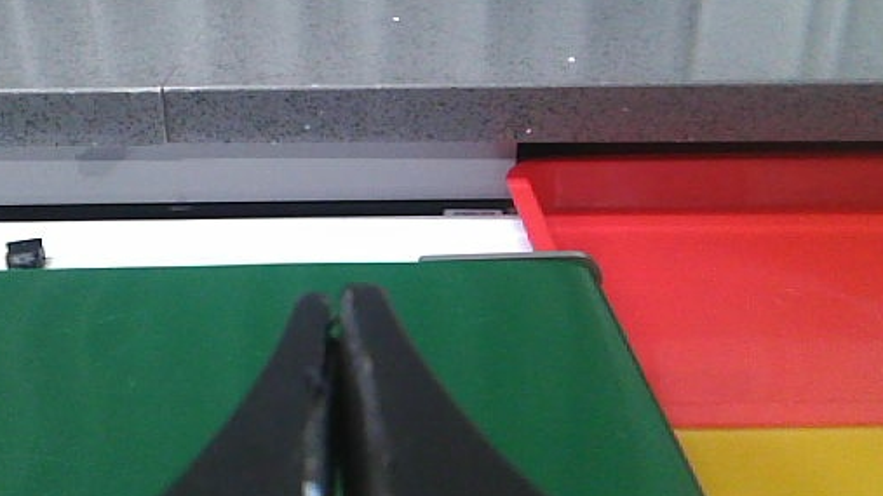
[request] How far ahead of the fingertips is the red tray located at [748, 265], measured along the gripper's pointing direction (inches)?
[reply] I'd say 13.2 in.
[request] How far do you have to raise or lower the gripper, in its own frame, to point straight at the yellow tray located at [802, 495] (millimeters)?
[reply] The up/down offset of the yellow tray located at [802, 495] from the tool axis, in the tool frame, is 177 mm down.
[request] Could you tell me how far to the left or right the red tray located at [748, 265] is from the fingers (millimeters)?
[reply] Around 229 mm right.
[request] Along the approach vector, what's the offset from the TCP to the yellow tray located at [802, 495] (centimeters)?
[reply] 16.1 cm forward.
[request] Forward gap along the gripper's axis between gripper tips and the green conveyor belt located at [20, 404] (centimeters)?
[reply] Estimated 14.8 cm.
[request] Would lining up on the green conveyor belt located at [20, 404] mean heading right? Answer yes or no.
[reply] no
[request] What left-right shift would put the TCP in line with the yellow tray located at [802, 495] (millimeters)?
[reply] Roughly 173 mm right for the yellow tray located at [802, 495].
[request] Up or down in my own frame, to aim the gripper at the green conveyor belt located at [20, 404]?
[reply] In gripper coordinates, pointing straight at the green conveyor belt located at [20, 404] requires the gripper to move down.
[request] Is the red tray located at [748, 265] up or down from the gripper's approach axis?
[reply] To aim directly at the red tray located at [748, 265], the end effector must shift, in its own frame, down.
